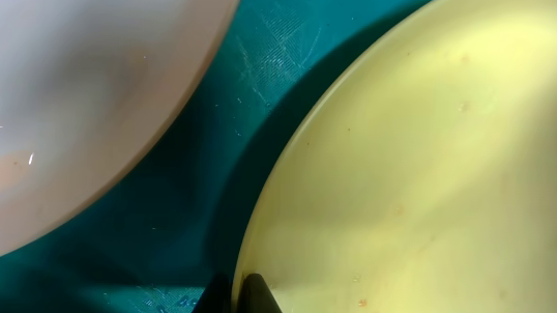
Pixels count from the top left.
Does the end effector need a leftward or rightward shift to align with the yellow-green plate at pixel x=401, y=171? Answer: Right
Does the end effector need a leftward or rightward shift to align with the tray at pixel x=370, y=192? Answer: Right
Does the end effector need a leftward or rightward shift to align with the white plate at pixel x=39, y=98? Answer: Left
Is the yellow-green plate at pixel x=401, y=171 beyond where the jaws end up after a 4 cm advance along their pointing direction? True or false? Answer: False
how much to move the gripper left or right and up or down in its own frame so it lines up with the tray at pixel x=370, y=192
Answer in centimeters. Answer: Right 4.1 cm and up 2.3 cm
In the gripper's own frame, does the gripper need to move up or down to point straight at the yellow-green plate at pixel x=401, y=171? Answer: Up
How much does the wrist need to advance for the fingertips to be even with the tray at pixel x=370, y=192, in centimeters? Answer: 1.7 cm
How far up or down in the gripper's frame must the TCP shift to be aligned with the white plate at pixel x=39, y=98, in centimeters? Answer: Up 5.2 cm
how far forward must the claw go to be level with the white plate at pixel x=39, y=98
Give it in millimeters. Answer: 13 mm
